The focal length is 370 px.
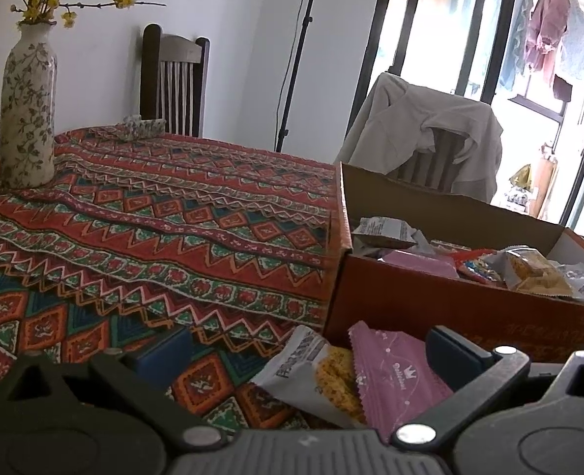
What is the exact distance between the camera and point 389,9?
170.1 cm

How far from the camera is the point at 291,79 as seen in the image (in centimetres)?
160.6

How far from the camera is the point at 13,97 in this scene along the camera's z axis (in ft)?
0.97

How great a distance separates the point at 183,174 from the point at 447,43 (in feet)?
6.47

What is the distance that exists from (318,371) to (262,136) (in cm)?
182.7

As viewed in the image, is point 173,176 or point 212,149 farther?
point 212,149

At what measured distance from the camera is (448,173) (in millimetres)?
1177

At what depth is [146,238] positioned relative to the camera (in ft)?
1.01

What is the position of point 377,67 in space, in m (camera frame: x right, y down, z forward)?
(0.465, -0.947, 1.854)

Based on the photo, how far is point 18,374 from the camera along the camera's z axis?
0.225ft

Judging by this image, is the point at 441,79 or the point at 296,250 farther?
the point at 441,79

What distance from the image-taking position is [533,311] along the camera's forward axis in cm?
19.6

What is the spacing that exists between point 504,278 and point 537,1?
306.5cm

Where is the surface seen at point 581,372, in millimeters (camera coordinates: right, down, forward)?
(77, 36, 70)

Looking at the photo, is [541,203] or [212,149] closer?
[212,149]

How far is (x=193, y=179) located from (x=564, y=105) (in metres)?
4.17

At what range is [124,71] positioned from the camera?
692 millimetres
